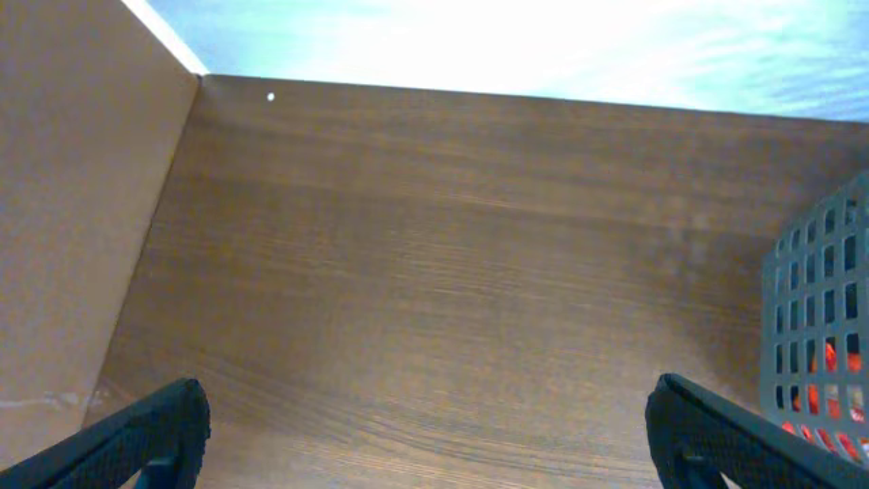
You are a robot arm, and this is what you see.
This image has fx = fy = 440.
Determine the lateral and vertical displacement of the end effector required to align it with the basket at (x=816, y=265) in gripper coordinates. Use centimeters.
31.7 centimeters to the right, 10.2 centimeters down.
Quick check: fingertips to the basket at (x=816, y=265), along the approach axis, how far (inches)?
Approximately 9.8 inches.
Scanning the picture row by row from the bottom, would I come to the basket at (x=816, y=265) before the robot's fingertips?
No.
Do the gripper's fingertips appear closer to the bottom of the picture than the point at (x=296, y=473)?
No.
